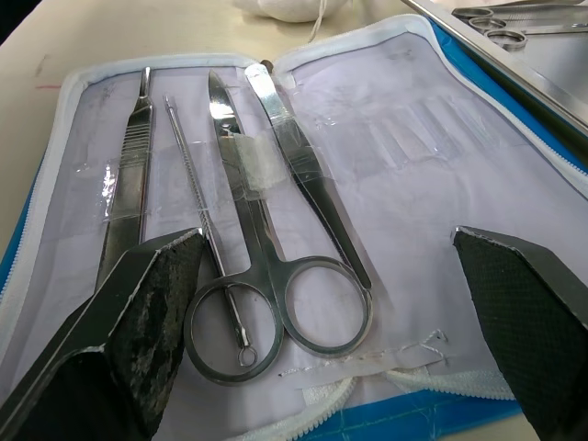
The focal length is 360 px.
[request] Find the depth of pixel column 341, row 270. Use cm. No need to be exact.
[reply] ~10 cm.
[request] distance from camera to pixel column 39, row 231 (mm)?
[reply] ~101 mm.
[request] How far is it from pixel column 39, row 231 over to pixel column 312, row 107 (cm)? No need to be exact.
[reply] ~10 cm.
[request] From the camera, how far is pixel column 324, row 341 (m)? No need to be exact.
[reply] ~0.09 m.
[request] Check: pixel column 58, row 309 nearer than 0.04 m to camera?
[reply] No.
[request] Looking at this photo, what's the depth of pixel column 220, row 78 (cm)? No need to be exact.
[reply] ~16 cm.
